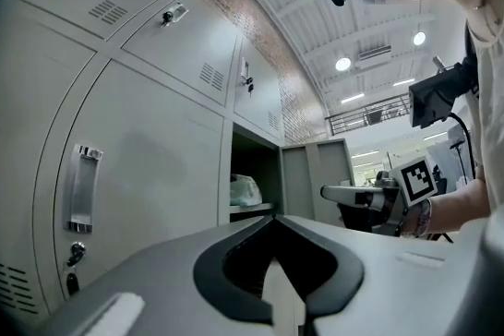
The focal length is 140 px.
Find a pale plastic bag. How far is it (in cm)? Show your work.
Position in the image: (245, 190)
Edges: (246, 175), (246, 207)
Span in pixels = 207 - 175 = 32 px
True span ≈ 9.7 cm
Distance from the camera = focal length * true span / span in pixels = 140 * 9.7 / 32 = 42.4 cm
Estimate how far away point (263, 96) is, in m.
0.529
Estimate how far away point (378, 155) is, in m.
4.019
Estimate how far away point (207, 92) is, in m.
0.296
